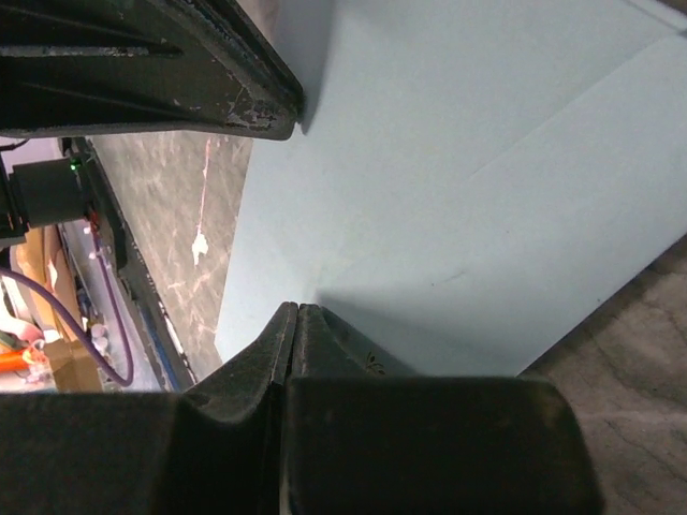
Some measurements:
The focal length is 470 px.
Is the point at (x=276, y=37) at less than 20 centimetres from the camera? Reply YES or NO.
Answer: YES
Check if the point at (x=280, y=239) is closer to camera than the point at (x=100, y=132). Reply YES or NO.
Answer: NO
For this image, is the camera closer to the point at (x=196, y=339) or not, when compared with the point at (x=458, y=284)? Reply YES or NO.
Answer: NO
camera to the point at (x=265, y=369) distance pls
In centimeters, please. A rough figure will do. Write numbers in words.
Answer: nine centimetres
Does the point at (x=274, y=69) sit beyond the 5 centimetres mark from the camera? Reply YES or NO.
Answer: YES
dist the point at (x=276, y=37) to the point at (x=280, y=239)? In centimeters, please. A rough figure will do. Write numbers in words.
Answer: six centimetres
